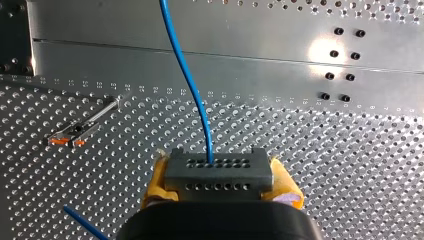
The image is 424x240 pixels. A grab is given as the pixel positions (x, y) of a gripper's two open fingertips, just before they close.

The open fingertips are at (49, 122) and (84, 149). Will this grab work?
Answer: Yes

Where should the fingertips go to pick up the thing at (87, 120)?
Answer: [[46, 131], [100, 136]]

